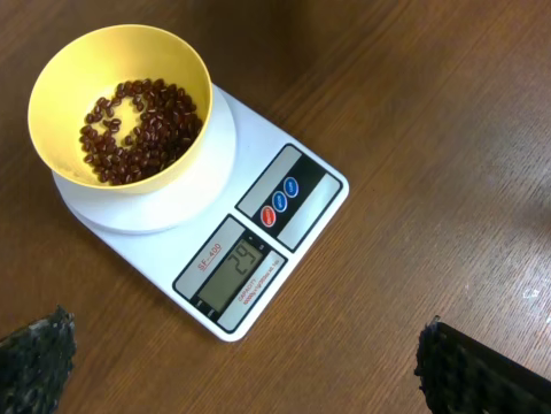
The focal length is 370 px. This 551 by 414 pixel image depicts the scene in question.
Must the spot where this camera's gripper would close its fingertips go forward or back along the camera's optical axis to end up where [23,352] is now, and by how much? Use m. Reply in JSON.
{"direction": "back", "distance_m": 0.023}

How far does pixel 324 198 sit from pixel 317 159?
0.104ft

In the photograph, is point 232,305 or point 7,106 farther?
point 7,106

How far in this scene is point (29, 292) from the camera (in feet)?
0.916

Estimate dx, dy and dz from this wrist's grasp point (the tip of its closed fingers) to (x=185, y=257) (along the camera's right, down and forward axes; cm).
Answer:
(-5.9, 0.2, 17.2)

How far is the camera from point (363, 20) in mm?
358

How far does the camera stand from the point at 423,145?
1.058 feet

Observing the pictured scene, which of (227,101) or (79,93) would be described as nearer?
(79,93)

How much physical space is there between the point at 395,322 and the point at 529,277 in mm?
110

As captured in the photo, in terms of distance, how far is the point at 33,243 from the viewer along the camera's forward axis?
29.1cm

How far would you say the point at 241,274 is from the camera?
0.270 m

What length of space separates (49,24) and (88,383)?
13.17 inches

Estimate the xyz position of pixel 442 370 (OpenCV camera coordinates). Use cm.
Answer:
(4.0, 3.9, 9.1)

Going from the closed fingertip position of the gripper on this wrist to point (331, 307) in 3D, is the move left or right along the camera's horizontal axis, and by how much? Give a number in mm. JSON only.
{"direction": "right", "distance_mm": 48}

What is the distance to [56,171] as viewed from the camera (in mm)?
216

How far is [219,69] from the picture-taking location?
1.116ft

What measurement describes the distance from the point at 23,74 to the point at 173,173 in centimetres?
22.9

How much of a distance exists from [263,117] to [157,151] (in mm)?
90

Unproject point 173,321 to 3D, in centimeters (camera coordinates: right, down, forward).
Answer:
(-7.7, 8.6, 27.6)

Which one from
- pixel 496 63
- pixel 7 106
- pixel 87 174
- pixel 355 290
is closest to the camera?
pixel 87 174

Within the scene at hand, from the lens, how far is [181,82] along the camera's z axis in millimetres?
273

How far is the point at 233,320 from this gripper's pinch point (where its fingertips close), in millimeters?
174

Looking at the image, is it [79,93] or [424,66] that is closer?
[79,93]

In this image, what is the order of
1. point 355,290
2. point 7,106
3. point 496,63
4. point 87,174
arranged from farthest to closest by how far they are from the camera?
1. point 496,63
2. point 7,106
3. point 355,290
4. point 87,174

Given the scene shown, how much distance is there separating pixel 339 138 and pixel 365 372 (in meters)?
0.184

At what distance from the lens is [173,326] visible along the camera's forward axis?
0.275 m

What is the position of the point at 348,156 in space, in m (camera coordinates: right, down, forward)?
(0.061, -0.042, 0.318)
